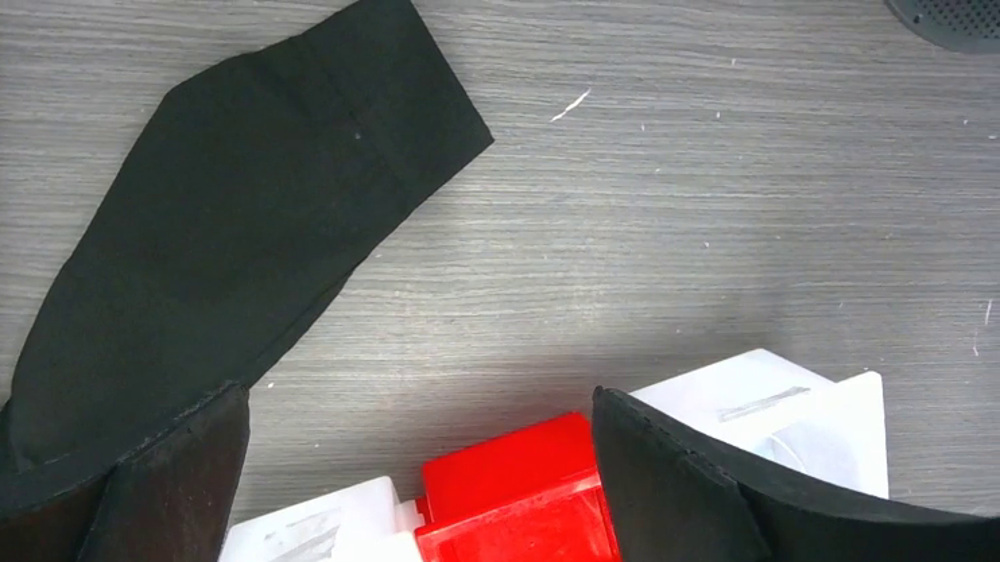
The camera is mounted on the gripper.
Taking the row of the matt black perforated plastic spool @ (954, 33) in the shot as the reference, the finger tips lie below it.
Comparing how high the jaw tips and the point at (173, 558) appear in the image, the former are higher.
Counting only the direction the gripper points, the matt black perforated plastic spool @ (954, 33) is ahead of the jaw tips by 0.244 m.
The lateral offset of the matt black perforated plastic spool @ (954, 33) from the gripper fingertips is 0.290 m right.
